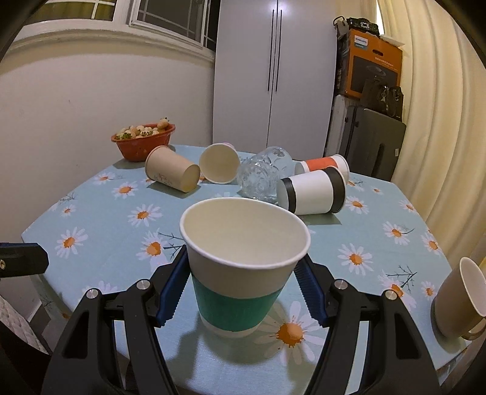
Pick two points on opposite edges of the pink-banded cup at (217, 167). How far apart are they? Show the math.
True span ≈ 7.8 cm
Opposite edges: (212, 182), (226, 142)
Apparent span = sqrt((226 - 212)^2 + (182 - 142)^2) = 42 px
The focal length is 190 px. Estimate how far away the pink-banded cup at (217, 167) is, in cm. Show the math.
Distance from the camera = focal length * true span / apparent span = 190 * 7.8 / 42 = 35.3 cm
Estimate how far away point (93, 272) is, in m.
0.157
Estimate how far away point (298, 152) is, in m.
1.549
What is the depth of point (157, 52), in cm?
68.7
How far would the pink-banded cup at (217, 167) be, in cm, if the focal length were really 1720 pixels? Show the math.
Distance from the camera = focal length * true span / apparent span = 1720 * 7.8 / 42 = 319.4 cm
